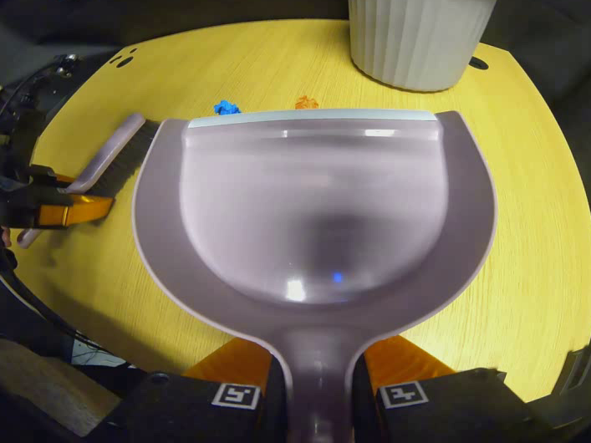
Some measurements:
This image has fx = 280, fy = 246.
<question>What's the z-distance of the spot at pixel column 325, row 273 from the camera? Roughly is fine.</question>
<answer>16 cm</answer>
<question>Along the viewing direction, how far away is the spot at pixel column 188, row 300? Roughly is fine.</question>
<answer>13 cm</answer>
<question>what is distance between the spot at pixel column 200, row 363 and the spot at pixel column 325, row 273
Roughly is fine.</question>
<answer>10 cm</answer>
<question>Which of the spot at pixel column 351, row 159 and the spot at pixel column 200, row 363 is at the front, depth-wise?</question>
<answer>the spot at pixel column 200, row 363</answer>
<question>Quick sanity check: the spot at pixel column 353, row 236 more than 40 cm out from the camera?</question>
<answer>no</answer>
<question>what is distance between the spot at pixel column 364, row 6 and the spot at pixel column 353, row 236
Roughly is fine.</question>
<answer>30 cm</answer>
